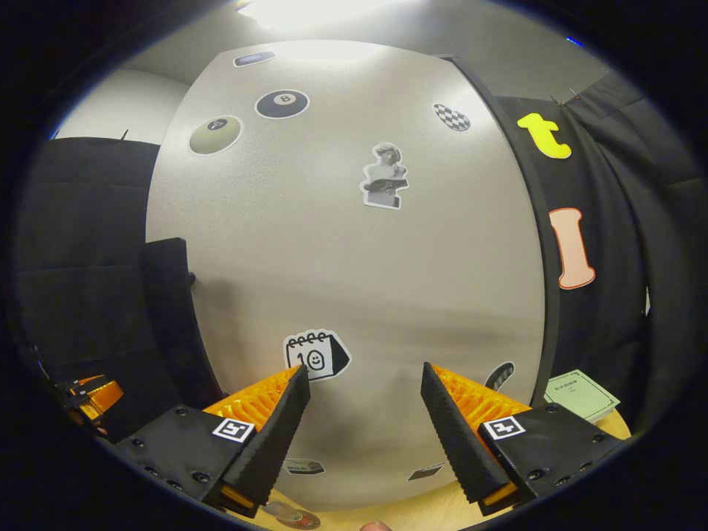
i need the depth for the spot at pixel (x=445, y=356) 17.0cm
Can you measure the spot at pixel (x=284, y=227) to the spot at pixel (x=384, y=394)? 15.8cm
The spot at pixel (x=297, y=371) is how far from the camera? 13.4cm
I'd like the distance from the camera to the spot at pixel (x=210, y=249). 13.8cm
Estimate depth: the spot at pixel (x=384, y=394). 15.6cm
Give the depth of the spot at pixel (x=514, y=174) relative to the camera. 20.6cm
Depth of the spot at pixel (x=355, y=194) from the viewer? 16.4cm
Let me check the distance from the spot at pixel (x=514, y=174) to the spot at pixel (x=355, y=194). 19.6cm
